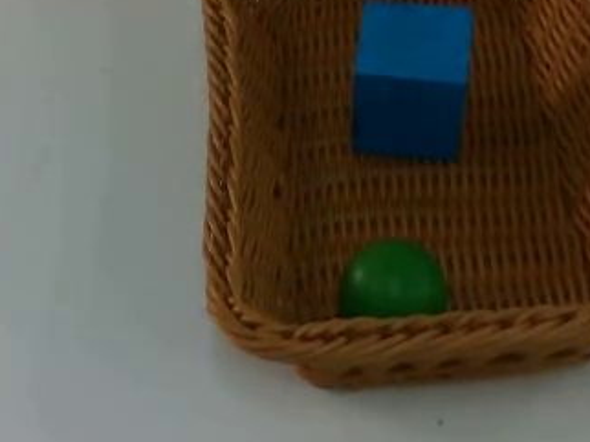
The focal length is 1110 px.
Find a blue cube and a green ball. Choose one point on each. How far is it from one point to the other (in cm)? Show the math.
Blue cube: at (415, 46), depth ~ 49.6 cm
Green ball: at (394, 277), depth ~ 43.5 cm
Offset across the image ~ 10.3 cm
Depth offset = 49.6 - 43.5 = 6.1 cm
Distance = sqrt(offset across the image**2 + depth offset**2) = sqrt(10.3**2 + 6.1**2) = 12.0 cm
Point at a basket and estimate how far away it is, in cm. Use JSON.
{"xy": [570, 232], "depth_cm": 49.6}
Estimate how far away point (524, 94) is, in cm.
55.2
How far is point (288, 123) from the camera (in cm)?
54.5
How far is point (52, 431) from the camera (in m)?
0.454
